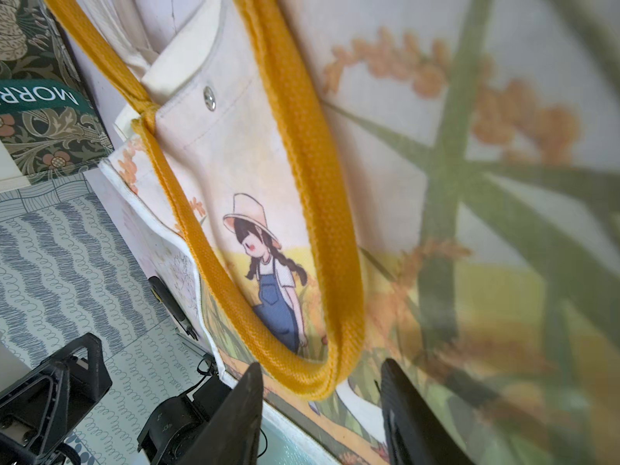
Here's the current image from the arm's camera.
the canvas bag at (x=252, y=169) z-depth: 12.5 cm
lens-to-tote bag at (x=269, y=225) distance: 13.9 cm
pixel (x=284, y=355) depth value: 16.2 cm
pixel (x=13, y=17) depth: 28.1 cm
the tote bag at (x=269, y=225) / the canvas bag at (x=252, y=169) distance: 2.9 cm
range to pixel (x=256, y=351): 17.3 cm
